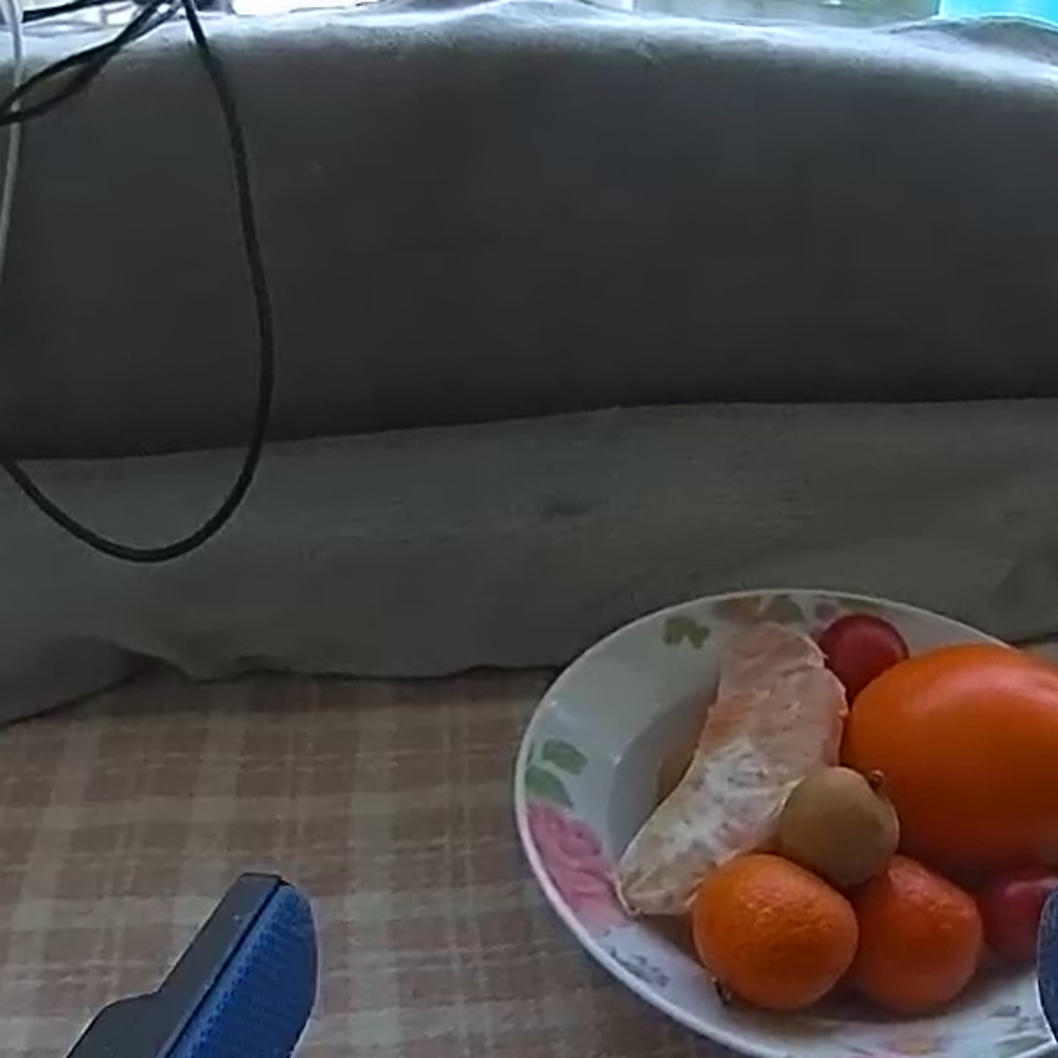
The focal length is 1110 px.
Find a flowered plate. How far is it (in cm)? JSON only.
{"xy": [582, 724], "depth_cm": 30.8}
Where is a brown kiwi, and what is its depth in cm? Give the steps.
Pixel: (839, 825)
Edges: (788, 798), (894, 854)
Span in pixels = √((894 - 788)² + (854 - 798)²) = 120 px
Real span ≈ 2.8 cm
Distance from the camera = focal length × real span / span in pixels = 1110 × 2.8 / 120 = 25.9 cm
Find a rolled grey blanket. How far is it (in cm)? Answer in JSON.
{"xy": [502, 548], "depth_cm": 33.4}
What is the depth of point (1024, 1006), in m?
0.245
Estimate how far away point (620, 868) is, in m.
0.268
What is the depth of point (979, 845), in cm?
26.9
